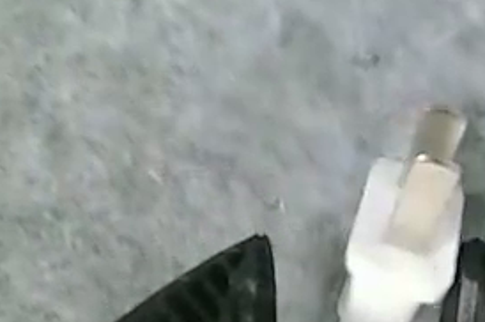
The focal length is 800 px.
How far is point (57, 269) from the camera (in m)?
0.146
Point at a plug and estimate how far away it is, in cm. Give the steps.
Pixel: (400, 259)
Edges: (349, 244), (455, 263)
Apparent size = sqrt((455 - 349)**2 + (263 - 244)**2) = 108 px
Real size ~ 1.5 cm
Depth = focal length * real size / apparent size = 800 * 1.5 / 108 = 11.1 cm
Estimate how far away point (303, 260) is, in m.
0.134
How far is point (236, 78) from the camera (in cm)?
12.1
